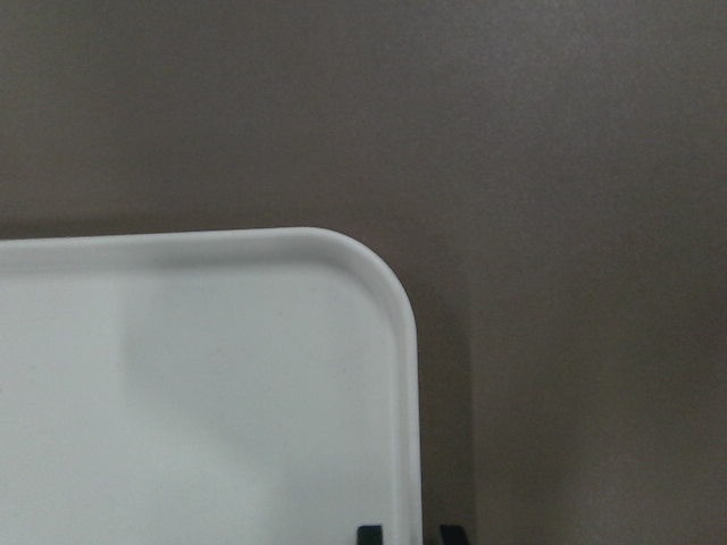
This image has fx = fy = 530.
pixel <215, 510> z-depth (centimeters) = 16.6
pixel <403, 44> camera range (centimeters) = 16.8
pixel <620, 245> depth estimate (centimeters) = 16.2
